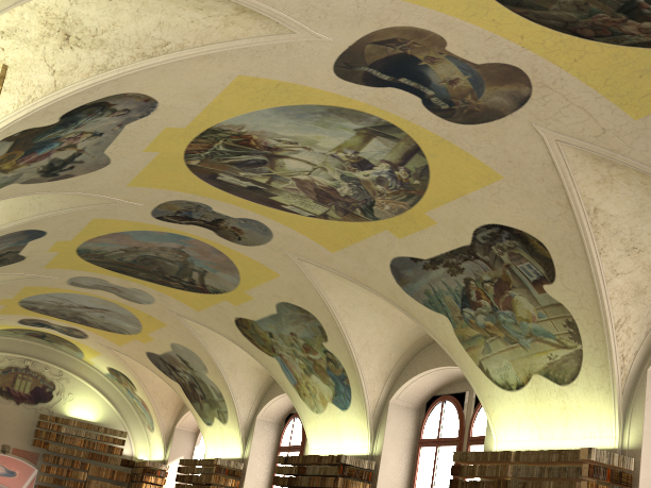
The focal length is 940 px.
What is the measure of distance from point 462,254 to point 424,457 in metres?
7.15

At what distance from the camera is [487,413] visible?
17.9 metres

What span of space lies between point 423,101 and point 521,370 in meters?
6.25

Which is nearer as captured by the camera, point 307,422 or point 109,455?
point 307,422

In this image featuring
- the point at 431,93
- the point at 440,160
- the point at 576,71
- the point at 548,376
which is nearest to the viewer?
the point at 576,71

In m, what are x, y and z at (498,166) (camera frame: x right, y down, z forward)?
(2.46, -1.10, 13.57)

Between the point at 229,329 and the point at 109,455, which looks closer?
the point at 229,329

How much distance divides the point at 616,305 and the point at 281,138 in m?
5.72

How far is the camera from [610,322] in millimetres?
14642

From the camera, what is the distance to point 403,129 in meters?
13.4

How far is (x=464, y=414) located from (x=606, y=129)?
10087 millimetres

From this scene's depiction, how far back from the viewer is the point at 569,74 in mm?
11255

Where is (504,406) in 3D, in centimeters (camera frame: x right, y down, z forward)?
(329, 300, 1741)

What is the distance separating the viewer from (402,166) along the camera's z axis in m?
14.5

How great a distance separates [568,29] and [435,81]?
204cm

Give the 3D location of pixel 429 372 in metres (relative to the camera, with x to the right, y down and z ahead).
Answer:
(2.29, 2.85, 20.87)

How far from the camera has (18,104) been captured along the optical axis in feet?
36.1

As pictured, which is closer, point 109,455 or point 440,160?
point 440,160

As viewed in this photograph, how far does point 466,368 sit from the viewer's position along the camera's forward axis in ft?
59.3

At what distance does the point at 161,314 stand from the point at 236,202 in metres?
10.1

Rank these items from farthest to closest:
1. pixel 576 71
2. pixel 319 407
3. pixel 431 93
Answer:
pixel 319 407, pixel 431 93, pixel 576 71

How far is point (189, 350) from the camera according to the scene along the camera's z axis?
28.3 meters

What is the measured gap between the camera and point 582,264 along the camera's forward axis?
14323 millimetres
